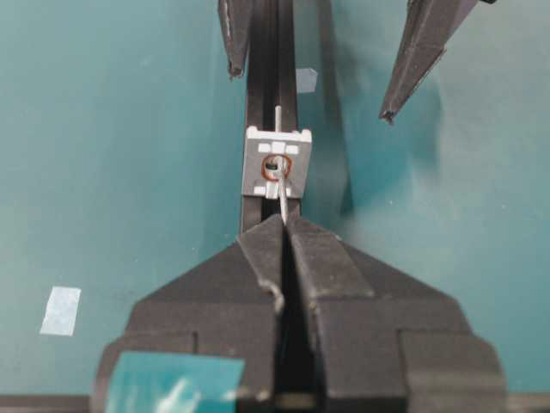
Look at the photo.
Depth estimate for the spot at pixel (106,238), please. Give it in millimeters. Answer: about 209 millimeters
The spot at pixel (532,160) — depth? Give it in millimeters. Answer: about 255 millimeters
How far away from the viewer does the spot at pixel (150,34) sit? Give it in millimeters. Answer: about 283 millimeters
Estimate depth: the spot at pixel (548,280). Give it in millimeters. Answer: about 217 millimeters
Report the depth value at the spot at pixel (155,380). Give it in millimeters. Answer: about 68 millimeters
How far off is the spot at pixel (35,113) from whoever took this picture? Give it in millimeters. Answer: about 244 millimeters
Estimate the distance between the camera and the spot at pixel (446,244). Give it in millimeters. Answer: about 222 millimeters
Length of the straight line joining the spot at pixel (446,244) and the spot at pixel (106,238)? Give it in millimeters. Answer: about 132 millimeters
